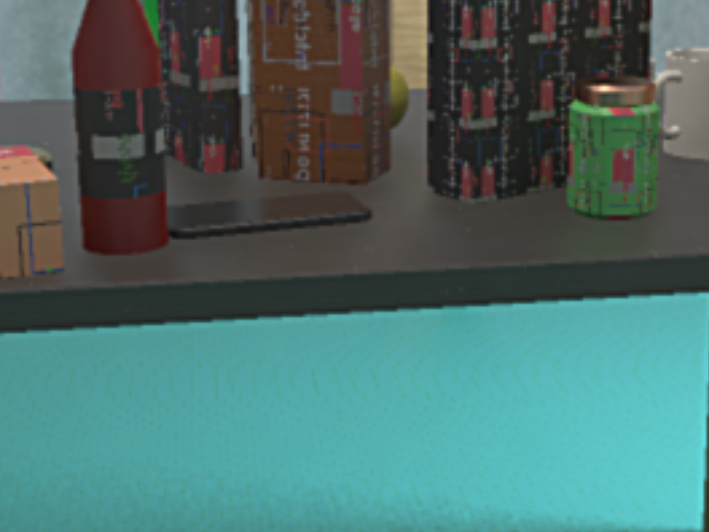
the mug near 696,103 depth value (centimeters):
123.9
the jar near 613,149 depth value (centimeters):
102.2
pixel 549,143 depth value (centimeters):
113.1
pixel 261,38 depth value (centimeters):
116.6
pixel 135,369 depth value (centimeters):
254.8
